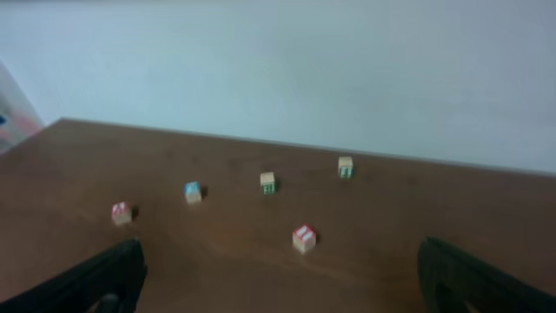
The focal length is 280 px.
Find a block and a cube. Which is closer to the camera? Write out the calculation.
Block: pixel (267, 176), depth ≈ 61.8 cm
Cube: pixel (304, 234), depth ≈ 49.6 cm
Depths: 49.6 < 61.8
Answer: cube
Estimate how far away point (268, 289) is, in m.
0.456
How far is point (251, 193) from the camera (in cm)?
62.8
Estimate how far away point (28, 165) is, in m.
0.775
